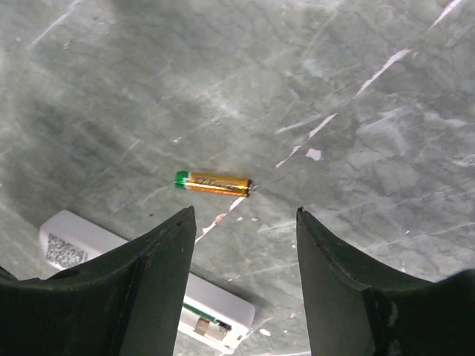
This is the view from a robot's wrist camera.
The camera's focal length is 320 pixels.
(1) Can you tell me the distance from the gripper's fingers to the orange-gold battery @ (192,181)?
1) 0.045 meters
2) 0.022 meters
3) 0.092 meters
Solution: 1)
